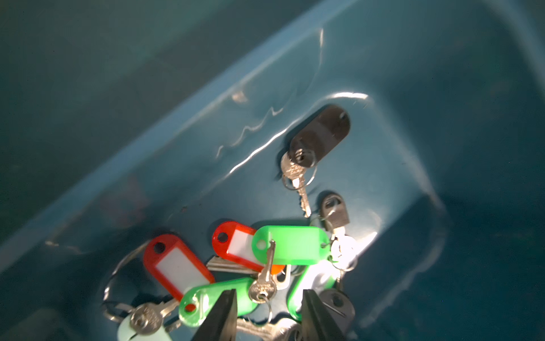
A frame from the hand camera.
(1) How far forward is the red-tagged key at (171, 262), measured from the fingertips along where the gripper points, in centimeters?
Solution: Estimated 1.4 centimeters.
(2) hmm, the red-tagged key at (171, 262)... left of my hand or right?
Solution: From what I can see, left.
